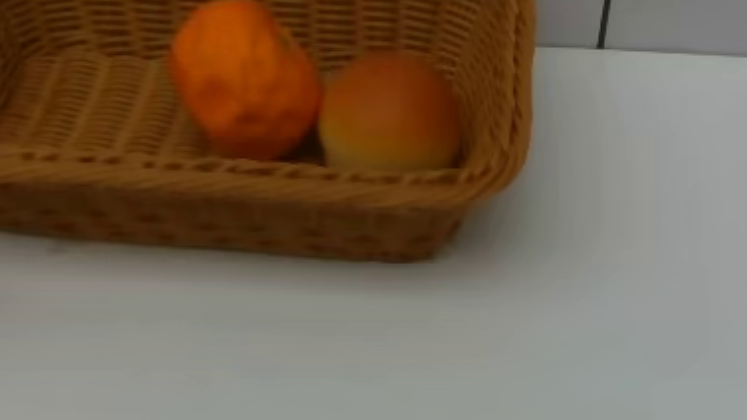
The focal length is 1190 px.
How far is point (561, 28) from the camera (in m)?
0.652
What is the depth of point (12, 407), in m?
0.492
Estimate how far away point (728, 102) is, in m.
0.626
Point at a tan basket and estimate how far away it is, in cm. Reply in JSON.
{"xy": [20, 96], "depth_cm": 62.3}
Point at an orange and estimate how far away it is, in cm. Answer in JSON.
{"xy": [250, 86], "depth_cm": 52.7}
